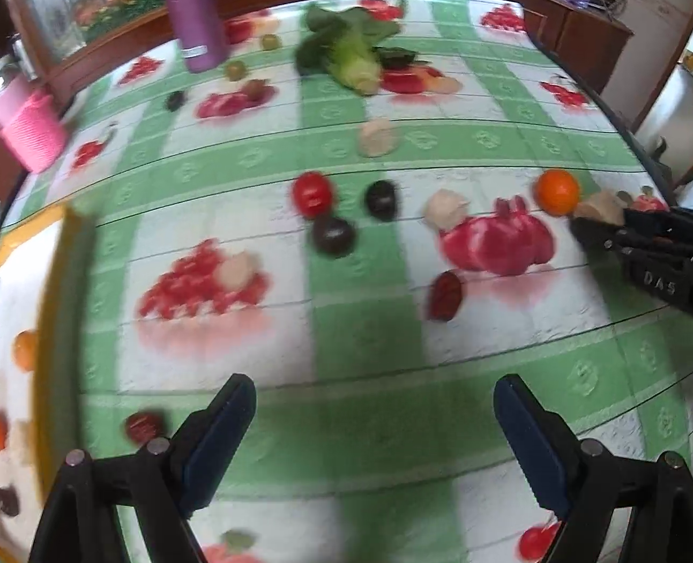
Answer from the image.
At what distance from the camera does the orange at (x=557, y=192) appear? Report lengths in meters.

0.188

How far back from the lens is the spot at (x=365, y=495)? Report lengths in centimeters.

13.9

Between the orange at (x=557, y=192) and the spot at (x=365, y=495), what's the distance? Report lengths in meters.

0.223

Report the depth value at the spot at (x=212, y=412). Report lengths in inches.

3.4

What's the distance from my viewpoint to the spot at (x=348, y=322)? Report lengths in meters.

0.180

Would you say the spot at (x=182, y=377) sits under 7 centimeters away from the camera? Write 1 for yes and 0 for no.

0

